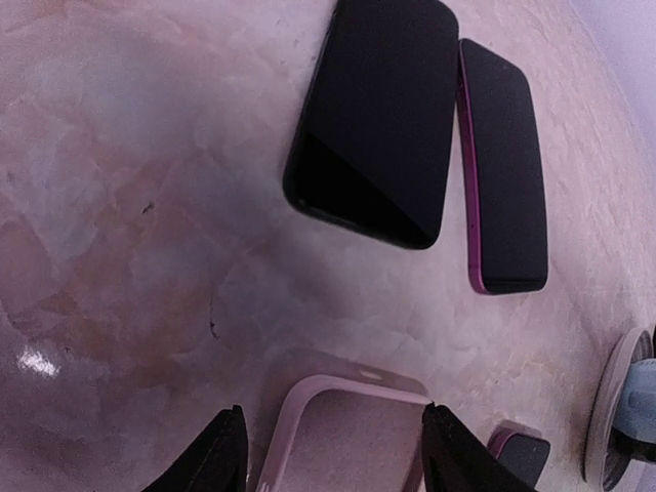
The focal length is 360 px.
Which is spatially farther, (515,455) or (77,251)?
(515,455)

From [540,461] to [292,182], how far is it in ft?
0.769

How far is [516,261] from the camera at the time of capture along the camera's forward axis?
0.588 feet

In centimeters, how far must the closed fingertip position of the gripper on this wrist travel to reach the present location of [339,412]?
3.9

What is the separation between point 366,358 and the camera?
139 mm

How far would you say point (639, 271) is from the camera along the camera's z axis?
0.340 metres

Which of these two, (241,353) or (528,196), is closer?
(241,353)

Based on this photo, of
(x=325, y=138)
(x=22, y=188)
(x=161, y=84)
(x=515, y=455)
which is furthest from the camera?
(x=515, y=455)

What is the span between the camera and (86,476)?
3.34 inches

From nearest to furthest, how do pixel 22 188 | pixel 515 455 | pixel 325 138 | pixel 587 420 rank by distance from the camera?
pixel 22 188
pixel 325 138
pixel 515 455
pixel 587 420

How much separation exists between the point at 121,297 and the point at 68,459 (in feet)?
0.200

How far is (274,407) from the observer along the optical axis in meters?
0.119

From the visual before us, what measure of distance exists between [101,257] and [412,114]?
0.135m

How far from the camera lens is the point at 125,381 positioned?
0.097m

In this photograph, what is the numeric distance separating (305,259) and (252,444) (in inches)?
2.76

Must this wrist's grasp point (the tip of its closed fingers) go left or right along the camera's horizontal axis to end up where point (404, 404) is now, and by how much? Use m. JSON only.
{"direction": "right", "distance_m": 0.032}

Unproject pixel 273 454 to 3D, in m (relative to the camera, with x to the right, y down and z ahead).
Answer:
(-0.021, 0.076, 0.117)

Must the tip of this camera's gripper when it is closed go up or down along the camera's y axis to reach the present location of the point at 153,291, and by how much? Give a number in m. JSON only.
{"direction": "up", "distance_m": 0.037}

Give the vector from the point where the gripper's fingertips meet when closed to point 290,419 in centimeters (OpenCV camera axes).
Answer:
(-1.5, 1.1, 2.5)

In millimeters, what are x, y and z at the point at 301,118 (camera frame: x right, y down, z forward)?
(-10, -48, 129)

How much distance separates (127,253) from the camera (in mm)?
101

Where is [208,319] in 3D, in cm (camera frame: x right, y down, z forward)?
(-3.9, 2.4, 11.2)

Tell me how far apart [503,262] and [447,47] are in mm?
119

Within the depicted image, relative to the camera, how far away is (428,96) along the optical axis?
0.157 meters

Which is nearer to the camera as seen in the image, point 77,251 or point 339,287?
point 77,251

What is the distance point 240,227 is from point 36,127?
3.18 inches

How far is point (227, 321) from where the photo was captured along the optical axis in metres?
0.115
